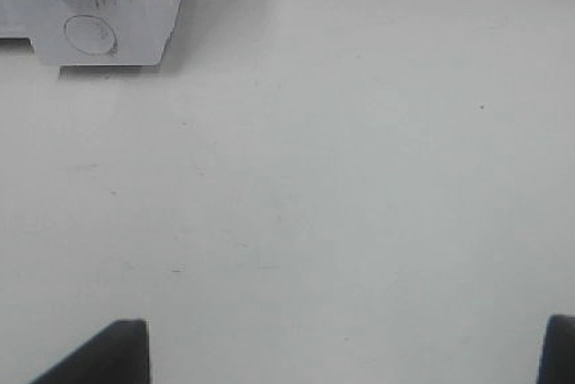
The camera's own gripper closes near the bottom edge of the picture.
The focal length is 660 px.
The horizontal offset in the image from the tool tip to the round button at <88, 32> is 17.9cm left.
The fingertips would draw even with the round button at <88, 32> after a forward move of 40.2cm.
